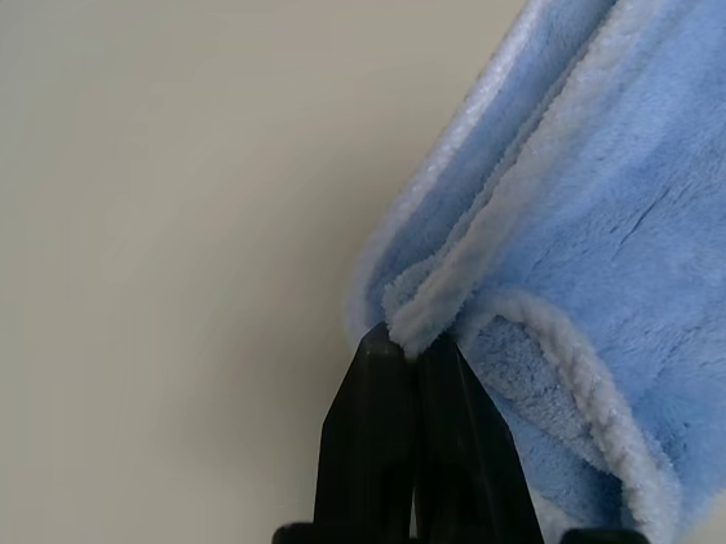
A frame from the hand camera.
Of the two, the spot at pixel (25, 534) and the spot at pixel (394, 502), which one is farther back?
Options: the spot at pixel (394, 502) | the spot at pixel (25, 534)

the spot at pixel (25, 534)

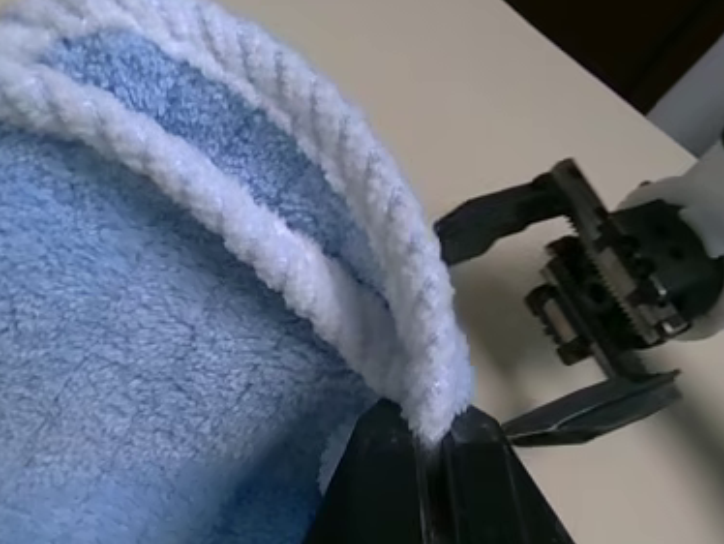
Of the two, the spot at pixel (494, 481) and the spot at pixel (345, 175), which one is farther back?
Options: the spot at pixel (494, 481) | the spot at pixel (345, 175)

the spot at pixel (345, 175)

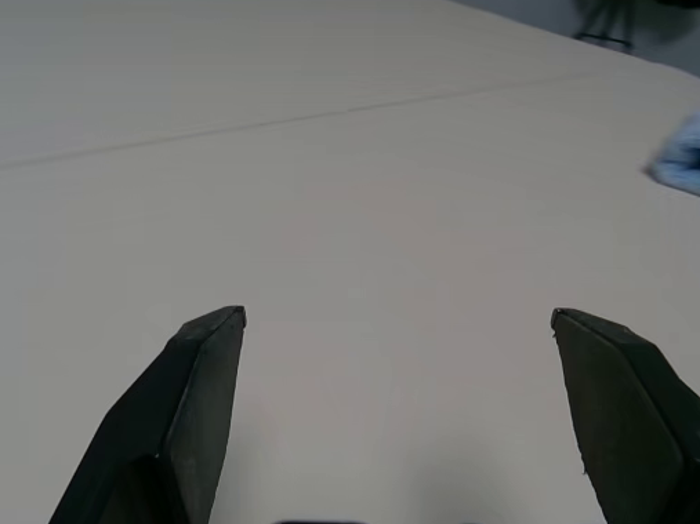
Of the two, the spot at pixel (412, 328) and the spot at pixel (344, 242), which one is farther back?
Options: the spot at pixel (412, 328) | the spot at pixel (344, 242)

the spot at pixel (344, 242)

